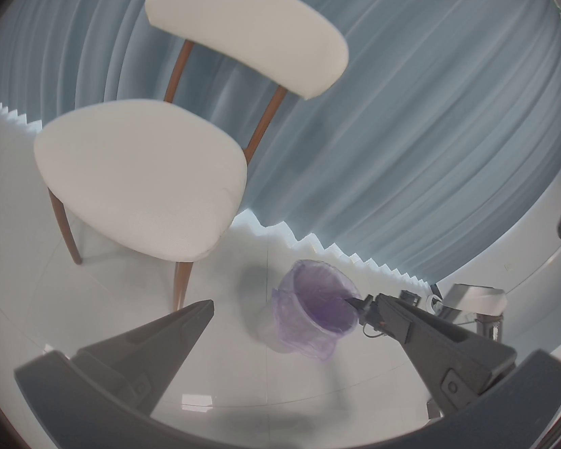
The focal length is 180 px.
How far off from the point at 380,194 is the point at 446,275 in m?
1.723

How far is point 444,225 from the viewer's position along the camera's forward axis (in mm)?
912

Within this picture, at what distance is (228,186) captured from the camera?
11.88 inches

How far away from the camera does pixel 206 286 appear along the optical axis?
0.595 meters

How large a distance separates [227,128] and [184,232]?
0.520 metres

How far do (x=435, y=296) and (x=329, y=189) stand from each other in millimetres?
1857

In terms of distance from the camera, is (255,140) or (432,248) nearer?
(255,140)

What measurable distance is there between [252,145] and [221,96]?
0.729 feet

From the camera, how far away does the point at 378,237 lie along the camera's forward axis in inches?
39.98

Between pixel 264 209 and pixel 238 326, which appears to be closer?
pixel 238 326

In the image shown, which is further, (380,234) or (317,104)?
(380,234)

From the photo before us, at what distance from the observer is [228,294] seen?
0.621 metres

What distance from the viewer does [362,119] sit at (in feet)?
1.718

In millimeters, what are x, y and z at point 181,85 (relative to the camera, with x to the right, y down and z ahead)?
(-307, -408, 397)

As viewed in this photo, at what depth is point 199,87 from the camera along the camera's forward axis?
0.437 m

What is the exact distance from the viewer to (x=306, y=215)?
85.8 cm

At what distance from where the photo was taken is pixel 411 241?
1.034 m

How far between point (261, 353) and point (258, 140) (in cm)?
71.0

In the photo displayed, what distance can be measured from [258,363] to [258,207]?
0.636 meters

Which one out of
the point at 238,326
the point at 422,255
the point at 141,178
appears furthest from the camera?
the point at 422,255

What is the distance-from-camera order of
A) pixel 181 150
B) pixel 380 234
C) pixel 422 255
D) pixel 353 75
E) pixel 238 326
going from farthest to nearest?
pixel 422 255 → pixel 380 234 → pixel 238 326 → pixel 353 75 → pixel 181 150

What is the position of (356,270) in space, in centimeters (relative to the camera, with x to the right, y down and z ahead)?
(51.3, 31.7, 112.1)

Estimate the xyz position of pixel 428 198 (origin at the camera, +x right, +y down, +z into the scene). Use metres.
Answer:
(0.801, -0.134, 0.755)
